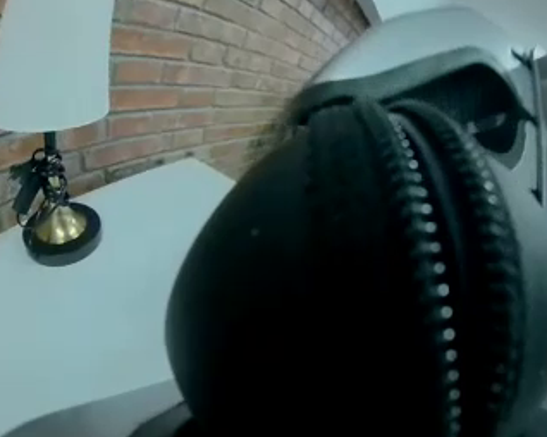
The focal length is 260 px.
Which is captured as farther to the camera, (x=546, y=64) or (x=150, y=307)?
(x=150, y=307)

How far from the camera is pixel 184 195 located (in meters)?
0.59

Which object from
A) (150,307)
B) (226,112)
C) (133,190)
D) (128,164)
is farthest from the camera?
(226,112)

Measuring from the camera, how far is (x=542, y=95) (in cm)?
6.8

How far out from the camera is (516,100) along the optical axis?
6.7 centimetres

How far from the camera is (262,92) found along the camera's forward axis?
0.88 metres

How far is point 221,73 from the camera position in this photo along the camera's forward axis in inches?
26.74

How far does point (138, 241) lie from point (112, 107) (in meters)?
0.28

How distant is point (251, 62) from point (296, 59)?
26.2 centimetres

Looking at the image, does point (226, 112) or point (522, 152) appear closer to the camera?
point (522, 152)

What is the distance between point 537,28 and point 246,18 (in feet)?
5.27

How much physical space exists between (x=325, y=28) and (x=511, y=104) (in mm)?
1128

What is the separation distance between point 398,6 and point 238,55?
910 mm

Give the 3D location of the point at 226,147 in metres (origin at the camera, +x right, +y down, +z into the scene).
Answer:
(-0.166, -0.243, 0.903)

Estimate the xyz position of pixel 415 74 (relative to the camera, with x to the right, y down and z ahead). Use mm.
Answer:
(37, -41, 60)

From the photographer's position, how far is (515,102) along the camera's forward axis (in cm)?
6.8

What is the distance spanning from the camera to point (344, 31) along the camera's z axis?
105.3 cm

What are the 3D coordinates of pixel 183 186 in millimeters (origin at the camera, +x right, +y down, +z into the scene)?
(-209, -73, 611)

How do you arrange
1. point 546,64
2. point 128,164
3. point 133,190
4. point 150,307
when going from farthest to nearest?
point 128,164, point 133,190, point 150,307, point 546,64

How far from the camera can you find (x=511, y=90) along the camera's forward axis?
6.6cm

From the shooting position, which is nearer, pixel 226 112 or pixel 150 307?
pixel 150 307

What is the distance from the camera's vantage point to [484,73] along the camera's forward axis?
0.224 ft

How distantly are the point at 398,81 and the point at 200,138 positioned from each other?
0.78 meters
